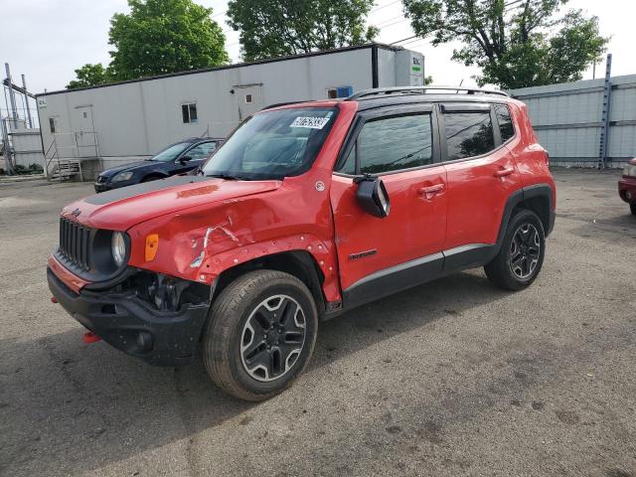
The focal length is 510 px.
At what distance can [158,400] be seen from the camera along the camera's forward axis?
3.19 meters

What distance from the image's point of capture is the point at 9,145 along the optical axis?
101 feet

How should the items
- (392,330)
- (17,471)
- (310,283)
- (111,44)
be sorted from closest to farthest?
(17,471), (310,283), (392,330), (111,44)

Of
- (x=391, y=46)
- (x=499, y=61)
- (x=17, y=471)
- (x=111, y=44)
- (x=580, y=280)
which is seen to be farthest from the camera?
(x=111, y=44)

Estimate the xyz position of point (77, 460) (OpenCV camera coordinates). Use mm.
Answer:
(-1242, 1145, 2621)

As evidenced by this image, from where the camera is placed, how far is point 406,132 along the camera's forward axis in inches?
154

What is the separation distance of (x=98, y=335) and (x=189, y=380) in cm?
80

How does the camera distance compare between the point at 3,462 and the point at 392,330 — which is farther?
the point at 392,330

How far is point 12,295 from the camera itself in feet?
17.8

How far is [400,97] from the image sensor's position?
3.94 metres

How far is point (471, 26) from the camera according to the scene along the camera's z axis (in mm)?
27438

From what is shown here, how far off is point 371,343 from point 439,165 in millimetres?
1503

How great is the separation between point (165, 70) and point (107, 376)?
3767 cm

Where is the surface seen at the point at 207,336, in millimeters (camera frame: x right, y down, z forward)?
(-621, 548, 2850)

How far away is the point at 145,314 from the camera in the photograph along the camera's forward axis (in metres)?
2.71

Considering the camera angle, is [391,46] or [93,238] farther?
[391,46]

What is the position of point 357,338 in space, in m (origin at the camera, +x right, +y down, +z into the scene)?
(0.31, 0.79, 4.02)

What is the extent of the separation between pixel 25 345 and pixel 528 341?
3.95 m

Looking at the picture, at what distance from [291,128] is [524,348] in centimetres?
235

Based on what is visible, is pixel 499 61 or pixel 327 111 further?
pixel 499 61

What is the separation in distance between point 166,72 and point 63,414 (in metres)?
38.2

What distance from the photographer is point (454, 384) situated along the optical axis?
3248mm

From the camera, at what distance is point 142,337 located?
2.73 metres
